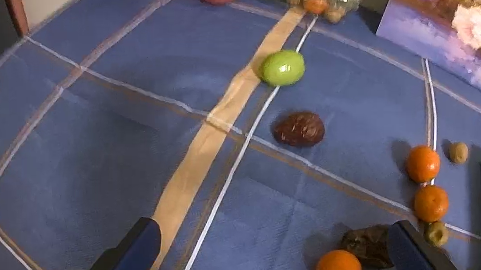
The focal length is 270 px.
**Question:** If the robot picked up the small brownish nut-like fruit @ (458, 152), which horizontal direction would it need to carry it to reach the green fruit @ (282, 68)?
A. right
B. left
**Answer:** B

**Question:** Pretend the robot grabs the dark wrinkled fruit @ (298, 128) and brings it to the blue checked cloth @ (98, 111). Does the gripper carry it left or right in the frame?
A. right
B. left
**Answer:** B

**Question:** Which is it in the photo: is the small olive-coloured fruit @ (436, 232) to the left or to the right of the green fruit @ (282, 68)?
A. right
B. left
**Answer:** A

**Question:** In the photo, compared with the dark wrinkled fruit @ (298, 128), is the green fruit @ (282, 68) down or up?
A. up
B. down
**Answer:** A

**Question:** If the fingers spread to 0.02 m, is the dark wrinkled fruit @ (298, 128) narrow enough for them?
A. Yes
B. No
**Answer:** B

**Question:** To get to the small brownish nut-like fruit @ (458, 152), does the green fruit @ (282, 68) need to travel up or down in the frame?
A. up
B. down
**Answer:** B

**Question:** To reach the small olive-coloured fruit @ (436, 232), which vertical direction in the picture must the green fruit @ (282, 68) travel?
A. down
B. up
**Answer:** A

